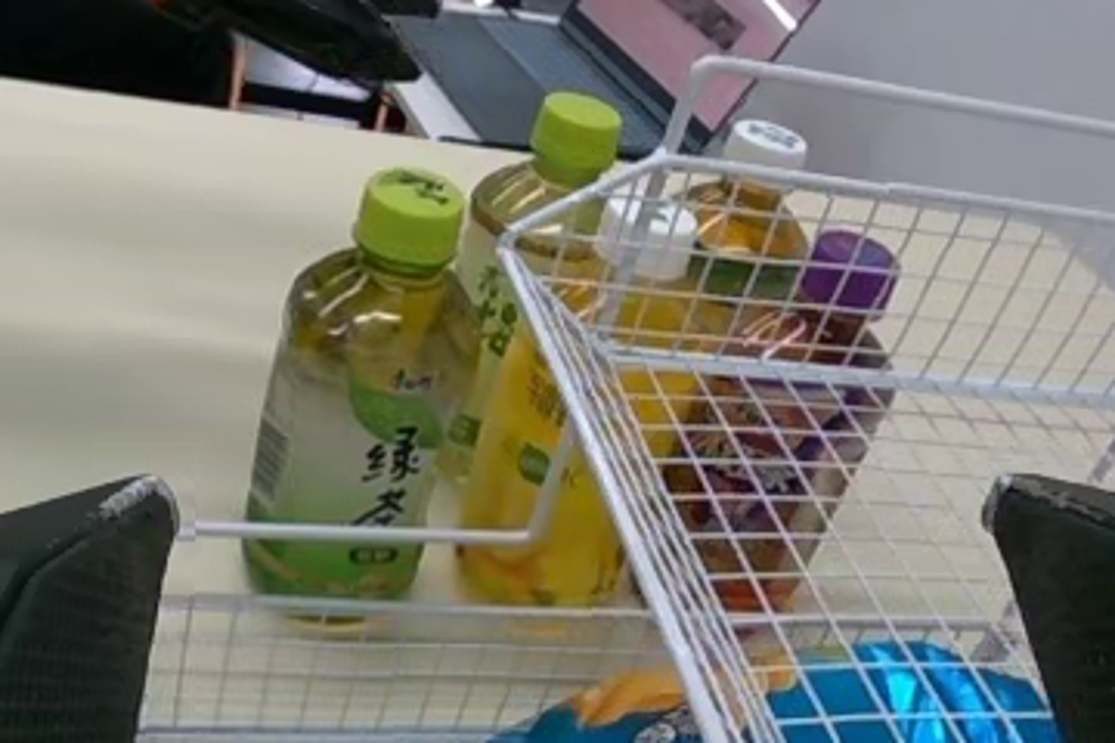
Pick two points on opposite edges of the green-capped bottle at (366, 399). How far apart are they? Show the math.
True span ≈ 13.7 cm
Edge pixels: (323, 597), (417, 171)
Span in the image = √((417 − 323)² + (597 − 171)²) = 436 px
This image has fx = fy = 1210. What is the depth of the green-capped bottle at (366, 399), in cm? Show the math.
Distance = focal length × true span ÷ span in the image = 1210 × 13.7 ÷ 436 = 38.0 cm
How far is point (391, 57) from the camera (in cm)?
39.0
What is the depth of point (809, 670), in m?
0.28
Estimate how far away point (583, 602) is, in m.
0.41
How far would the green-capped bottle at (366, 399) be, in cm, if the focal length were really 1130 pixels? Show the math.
Distance = focal length × true span ÷ span in the image = 1130 × 13.7 ÷ 436 = 35.5 cm
